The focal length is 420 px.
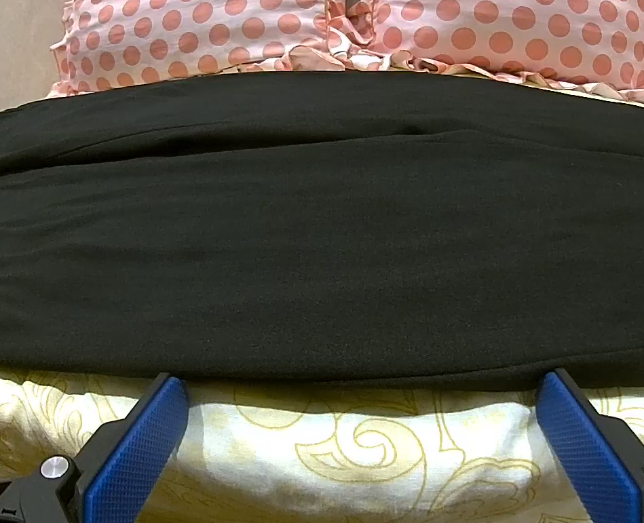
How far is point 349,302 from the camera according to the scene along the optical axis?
0.436ft

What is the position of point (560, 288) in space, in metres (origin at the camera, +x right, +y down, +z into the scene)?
(0.081, 0.010, 0.127)

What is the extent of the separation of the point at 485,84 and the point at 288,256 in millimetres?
303

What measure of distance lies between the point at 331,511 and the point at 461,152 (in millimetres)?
191

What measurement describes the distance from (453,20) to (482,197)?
0.35 m

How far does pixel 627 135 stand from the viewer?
253mm

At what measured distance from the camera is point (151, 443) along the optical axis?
89 millimetres

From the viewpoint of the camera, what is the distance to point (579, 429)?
3.05 inches

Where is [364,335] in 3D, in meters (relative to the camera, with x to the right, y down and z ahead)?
(0.012, 0.021, 0.119)

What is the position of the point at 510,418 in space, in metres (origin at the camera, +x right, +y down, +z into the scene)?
(0.050, 0.043, 0.100)

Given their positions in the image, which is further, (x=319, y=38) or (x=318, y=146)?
(x=319, y=38)

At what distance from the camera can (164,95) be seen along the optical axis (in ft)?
1.24

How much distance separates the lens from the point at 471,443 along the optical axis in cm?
9.6

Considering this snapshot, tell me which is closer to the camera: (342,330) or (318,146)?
(342,330)

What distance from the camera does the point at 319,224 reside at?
0.18m

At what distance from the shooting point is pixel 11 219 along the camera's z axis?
213 millimetres

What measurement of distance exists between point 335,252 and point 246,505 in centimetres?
9.6

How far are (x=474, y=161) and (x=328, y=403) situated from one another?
157 mm

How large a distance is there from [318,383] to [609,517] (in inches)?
3.20

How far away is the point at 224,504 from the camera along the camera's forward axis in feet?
0.34

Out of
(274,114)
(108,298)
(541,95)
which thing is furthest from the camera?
(541,95)

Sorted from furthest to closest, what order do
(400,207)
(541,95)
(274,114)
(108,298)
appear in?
(541,95), (274,114), (400,207), (108,298)

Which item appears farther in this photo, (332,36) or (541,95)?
(332,36)
